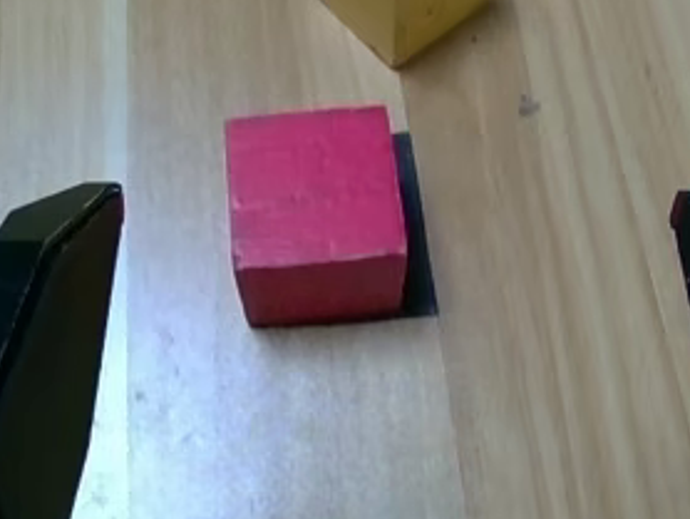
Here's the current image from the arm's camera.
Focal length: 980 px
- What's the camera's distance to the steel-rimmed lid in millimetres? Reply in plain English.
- I can't answer that: there isn't a steel-rimmed lid in the photo.
- As seen in the photo, which lies farther from the camera: the spot at (x=45, y=502) or the spot at (x=649, y=199)? Reply in plain English.
- My answer is the spot at (x=649, y=199).
- The red block: more than 400 millimetres from the lens or not? Answer yes or no.
- no
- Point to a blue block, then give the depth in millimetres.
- I can't tell, because I don't see any blue block.
